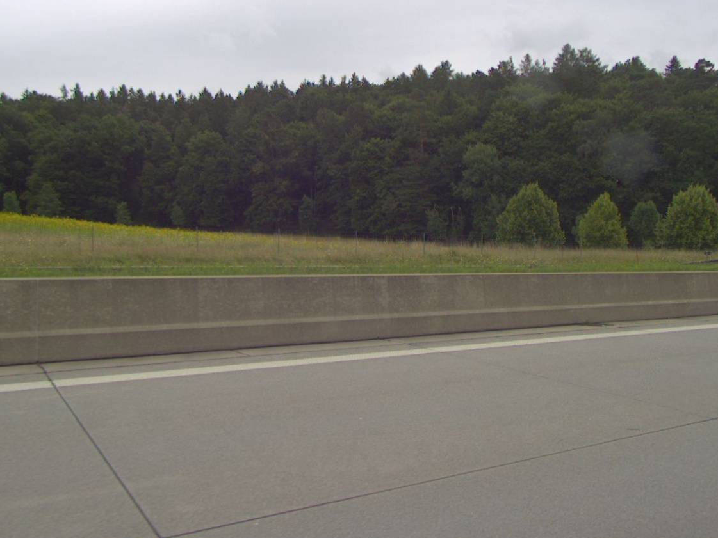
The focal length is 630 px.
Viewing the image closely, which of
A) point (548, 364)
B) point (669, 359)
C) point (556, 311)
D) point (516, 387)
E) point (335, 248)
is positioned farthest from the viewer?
point (335, 248)

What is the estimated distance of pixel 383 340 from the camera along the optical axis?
29.8 ft

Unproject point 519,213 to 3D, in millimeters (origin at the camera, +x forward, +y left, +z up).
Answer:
(57200, -14021, 4765)

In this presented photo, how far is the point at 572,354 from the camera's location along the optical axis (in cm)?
862

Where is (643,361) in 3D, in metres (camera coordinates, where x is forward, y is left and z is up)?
(8.39, -3.56, -1.11)

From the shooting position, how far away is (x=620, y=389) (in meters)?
6.70

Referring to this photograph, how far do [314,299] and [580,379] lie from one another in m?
3.96

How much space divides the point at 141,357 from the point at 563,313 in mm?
8364

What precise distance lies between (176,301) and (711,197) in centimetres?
7248

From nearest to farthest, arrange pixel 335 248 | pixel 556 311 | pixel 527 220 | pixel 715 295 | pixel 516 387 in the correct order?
pixel 516 387, pixel 556 311, pixel 715 295, pixel 335 248, pixel 527 220

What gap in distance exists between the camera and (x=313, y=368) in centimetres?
708

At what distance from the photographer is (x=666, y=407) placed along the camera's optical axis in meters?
6.08

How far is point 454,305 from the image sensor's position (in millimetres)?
11152

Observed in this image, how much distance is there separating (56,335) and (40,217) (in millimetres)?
42664

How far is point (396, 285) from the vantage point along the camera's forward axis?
1042cm

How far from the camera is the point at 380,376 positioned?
6.93 m

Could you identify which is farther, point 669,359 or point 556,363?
point 669,359

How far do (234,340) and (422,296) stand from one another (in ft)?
11.5

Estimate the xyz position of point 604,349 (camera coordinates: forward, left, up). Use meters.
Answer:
(9.08, -3.35, -1.05)

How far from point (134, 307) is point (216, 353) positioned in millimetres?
1271

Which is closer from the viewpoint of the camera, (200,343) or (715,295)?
(200,343)

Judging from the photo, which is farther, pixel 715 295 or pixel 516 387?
pixel 715 295

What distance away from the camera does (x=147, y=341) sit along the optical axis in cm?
801
